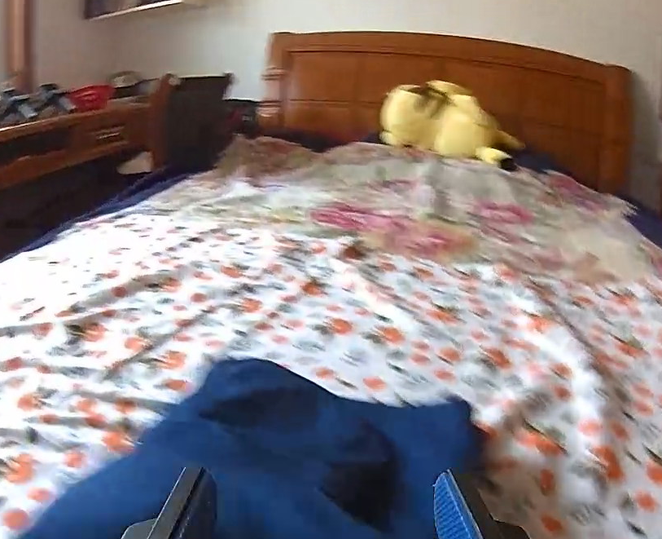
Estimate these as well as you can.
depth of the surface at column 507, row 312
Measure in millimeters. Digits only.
771
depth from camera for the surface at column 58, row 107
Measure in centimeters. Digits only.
165.2
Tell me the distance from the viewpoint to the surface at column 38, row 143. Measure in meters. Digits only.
1.416
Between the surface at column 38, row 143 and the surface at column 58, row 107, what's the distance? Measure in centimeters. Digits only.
32.4
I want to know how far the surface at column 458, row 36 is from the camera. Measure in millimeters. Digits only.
1718
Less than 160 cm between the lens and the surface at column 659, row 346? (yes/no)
yes
